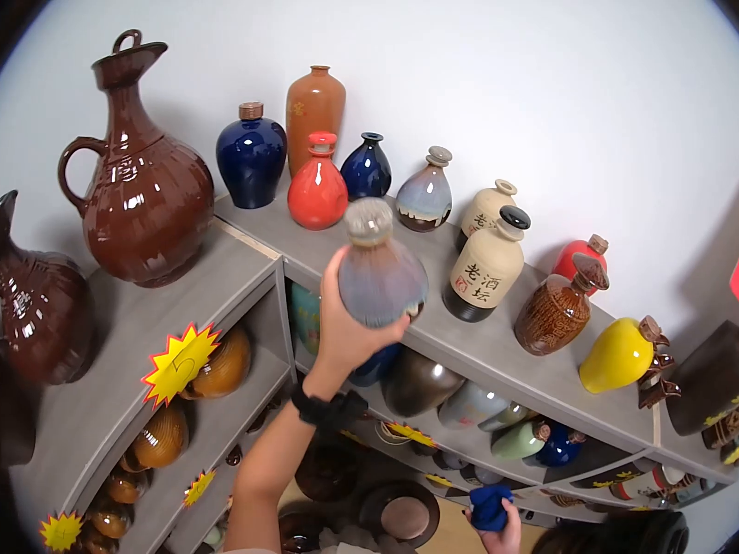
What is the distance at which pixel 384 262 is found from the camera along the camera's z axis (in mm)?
279

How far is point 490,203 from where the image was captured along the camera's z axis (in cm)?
43.3

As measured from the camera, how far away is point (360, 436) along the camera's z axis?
1.00 m

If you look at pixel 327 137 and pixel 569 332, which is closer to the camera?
pixel 569 332

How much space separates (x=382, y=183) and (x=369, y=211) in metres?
0.34

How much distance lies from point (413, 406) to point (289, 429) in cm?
39.6

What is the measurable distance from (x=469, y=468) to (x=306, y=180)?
1034mm

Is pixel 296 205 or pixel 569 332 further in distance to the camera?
pixel 296 205

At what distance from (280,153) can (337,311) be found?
0.35 m

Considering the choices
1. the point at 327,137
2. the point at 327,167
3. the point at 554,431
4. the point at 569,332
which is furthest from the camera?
the point at 554,431

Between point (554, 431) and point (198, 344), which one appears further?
point (554, 431)

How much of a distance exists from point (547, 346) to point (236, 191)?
0.62 metres

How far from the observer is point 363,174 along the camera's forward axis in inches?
21.67

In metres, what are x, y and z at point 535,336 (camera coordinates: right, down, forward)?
(0.240, 0.086, 0.355)

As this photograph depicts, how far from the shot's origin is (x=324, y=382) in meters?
0.30

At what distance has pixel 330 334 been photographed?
306mm

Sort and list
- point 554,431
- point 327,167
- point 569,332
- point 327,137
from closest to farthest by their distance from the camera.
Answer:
point 569,332 < point 327,137 < point 327,167 < point 554,431

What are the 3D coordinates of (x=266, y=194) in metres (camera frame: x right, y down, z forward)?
(-0.213, -0.170, 0.543)

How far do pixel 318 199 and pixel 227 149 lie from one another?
0.20m

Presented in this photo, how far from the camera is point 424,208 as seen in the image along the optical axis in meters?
0.50

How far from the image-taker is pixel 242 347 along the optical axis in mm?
582

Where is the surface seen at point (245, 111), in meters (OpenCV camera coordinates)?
(-0.220, -0.289, 0.402)

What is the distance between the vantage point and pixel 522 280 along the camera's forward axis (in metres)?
0.47
